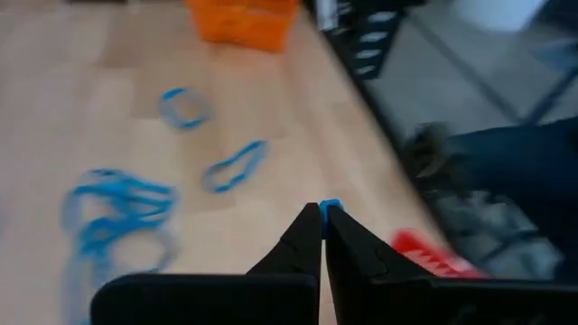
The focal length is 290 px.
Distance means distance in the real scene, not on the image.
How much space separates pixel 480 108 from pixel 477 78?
0.333 m

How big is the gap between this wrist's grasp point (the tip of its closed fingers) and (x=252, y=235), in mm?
166

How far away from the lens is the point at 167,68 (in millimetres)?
397

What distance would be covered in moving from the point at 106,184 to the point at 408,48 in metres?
2.125

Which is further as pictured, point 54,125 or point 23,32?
point 23,32

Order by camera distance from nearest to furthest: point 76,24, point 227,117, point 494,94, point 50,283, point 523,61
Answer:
point 50,283
point 227,117
point 76,24
point 494,94
point 523,61

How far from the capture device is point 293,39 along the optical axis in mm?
501

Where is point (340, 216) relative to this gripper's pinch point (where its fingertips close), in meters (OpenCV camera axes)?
(0.005, -0.003, -0.016)

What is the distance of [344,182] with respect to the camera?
0.319 metres

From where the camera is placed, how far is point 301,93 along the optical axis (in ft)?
1.343

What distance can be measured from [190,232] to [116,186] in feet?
0.284

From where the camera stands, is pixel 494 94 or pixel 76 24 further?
pixel 494 94

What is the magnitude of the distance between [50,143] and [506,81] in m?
2.347

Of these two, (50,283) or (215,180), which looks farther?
(215,180)

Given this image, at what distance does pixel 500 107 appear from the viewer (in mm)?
1686

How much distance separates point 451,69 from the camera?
187.5 centimetres

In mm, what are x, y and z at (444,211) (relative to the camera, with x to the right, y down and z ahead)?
(160, 48, 303)

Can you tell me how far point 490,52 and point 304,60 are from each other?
229.7 cm

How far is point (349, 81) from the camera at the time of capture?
444 mm

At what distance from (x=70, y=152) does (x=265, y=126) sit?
0.203m

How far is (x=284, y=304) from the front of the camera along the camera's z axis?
36mm

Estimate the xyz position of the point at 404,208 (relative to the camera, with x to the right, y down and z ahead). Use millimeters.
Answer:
(119, 46, 309)

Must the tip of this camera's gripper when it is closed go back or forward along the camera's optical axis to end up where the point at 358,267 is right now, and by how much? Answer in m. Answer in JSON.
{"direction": "back", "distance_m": 0.046}

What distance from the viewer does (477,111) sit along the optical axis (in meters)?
1.625

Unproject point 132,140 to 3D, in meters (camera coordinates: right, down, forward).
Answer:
(-0.170, -0.027, 0.310)

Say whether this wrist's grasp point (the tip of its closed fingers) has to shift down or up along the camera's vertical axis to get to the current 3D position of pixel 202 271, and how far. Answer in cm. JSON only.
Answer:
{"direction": "down", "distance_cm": 6.7}

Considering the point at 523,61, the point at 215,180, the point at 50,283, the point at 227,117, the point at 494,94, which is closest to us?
the point at 50,283
